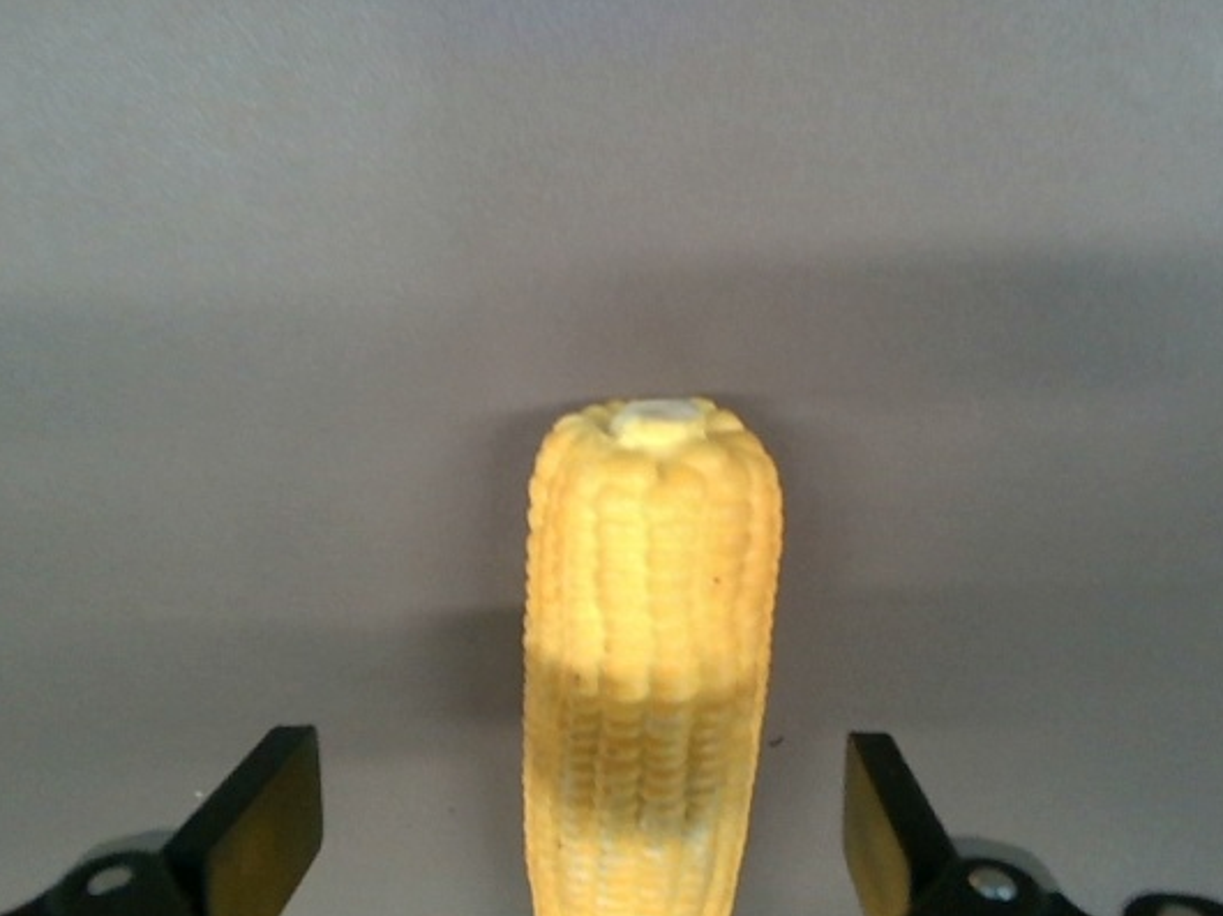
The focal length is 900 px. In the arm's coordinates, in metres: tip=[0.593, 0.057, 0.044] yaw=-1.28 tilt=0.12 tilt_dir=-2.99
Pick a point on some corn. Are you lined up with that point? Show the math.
Corn: pixel (649, 681)
Spot straight below the gripper: (592, 739)
Offset right in the picture ≈ 0.011 m
Offset up in the picture ≈ 0.012 m
Picture right, in the arm's axes = (cos(yaw), sin(yaw)) = (cos(-1.28), sin(-1.28)) = (0.287, -0.958)
Picture up, in the arm's axes = (-sin(yaw), cos(yaw)) = (0.958, 0.287)
Move = offset right × picture right + offset up × picture up = 0.011 × (0.287, -0.958) + 0.012 × (0.958, 0.287) = (0.015, -0.007) m
New position = tip + move = (0.593, 0.057) + (0.015, -0.007) = (0.608, 0.050) m
Length of the move = √(0.015² + (-0.007)²) = 0.017 m
Lined up (within 0.02 m)? 0.017 < 0.02, so yes
